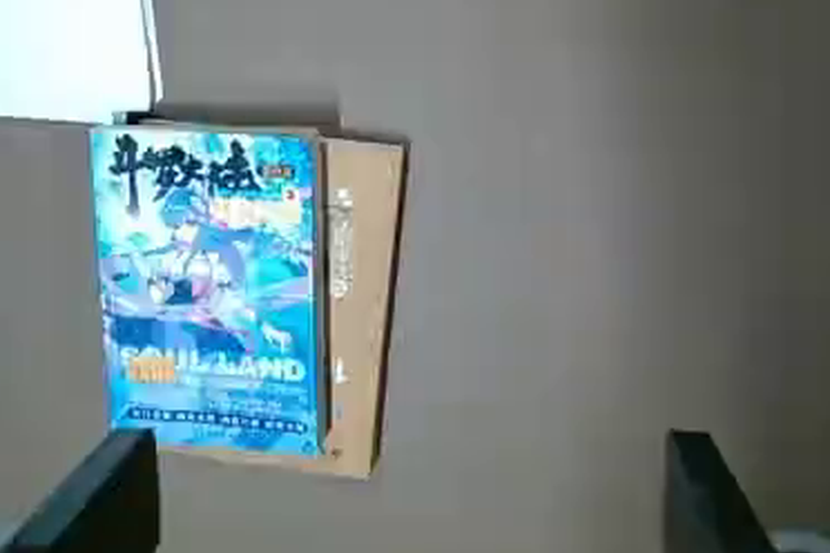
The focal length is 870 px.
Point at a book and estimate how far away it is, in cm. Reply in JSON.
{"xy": [208, 224], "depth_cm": 53.9}
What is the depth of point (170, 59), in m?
0.559
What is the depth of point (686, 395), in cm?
58.3
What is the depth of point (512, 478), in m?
0.601
